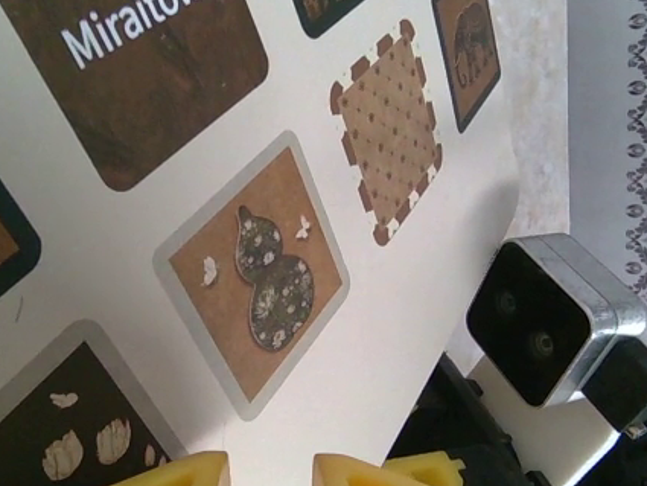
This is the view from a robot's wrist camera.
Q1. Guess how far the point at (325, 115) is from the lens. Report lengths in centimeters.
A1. Around 12.3 centimeters

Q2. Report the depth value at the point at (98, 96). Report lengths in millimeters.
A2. Around 79 millimeters

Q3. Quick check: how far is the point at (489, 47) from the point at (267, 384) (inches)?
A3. Around 5.0 inches

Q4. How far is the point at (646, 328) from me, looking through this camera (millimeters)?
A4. Around 178 millimeters

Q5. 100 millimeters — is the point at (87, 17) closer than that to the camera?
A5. Yep

